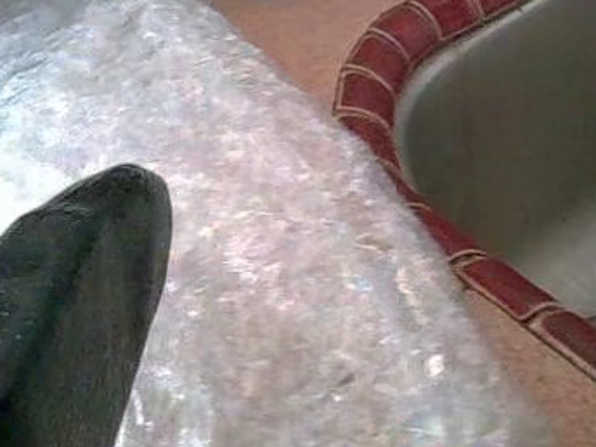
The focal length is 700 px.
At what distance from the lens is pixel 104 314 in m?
0.08

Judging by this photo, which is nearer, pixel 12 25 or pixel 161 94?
pixel 161 94

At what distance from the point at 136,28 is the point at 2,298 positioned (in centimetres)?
13.2

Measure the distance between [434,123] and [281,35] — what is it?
0.06 meters

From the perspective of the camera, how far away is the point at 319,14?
0.751ft

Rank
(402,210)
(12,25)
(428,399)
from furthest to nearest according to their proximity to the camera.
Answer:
(12,25) > (402,210) > (428,399)

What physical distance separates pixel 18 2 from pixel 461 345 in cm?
17.0

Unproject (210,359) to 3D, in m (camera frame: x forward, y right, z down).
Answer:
(0.104, -0.012, 0.019)

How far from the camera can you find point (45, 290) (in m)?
0.07

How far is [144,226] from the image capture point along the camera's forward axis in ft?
0.30

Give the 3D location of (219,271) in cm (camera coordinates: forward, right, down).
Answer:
(11.5, -1.3, 0.7)

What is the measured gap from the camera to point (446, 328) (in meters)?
0.10

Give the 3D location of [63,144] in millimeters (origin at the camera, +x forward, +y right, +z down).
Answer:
(154, -51, -17)

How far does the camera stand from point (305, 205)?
0.395ft

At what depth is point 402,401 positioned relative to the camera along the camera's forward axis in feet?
0.30

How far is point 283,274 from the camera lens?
0.11m

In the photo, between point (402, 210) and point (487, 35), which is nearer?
point (402, 210)

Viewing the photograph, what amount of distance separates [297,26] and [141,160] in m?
0.10

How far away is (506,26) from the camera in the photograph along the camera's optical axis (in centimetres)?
21.8

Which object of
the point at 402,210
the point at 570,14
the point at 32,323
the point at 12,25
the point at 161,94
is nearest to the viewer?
the point at 32,323

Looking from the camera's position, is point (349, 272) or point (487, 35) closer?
point (349, 272)

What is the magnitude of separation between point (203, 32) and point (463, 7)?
86 mm

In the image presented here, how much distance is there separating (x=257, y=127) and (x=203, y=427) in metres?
0.07
